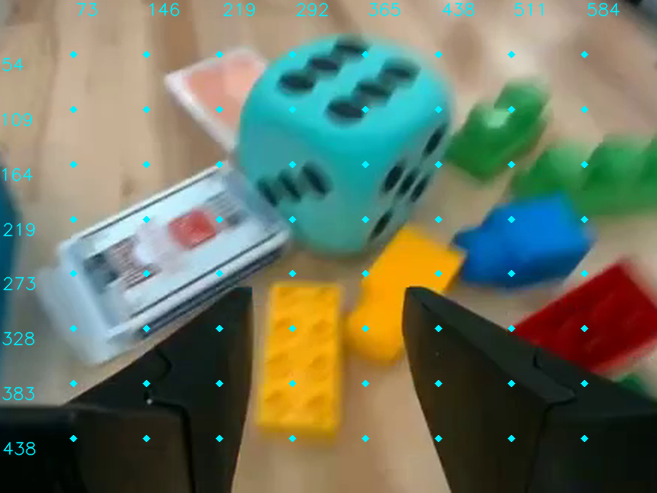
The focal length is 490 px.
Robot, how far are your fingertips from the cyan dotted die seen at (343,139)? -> About 0.106 m straight-line.
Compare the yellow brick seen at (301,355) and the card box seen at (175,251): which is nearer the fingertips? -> That's the yellow brick.
